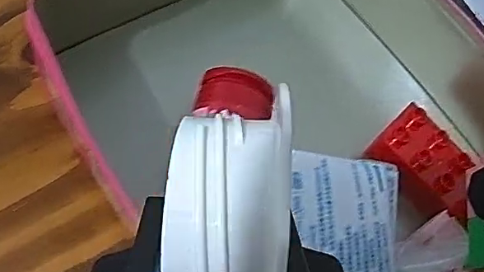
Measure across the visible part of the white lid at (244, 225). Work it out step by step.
True size ~ 2.4 cm
Edge pixels: (162, 222), (290, 228)
Size in pixels = sqrt((290 - 162)**2 + (228 - 222)**2) = 128 px
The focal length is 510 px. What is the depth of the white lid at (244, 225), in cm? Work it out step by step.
Depth = focal length * true size / size in pixels = 510 * 2.4 / 128 = 9.6 cm
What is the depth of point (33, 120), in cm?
22.8
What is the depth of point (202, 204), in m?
0.09
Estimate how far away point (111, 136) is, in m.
0.23
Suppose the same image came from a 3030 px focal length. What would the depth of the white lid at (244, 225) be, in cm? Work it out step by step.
Depth = focal length * true size / size in pixels = 3030 * 2.4 / 128 = 56.8 cm
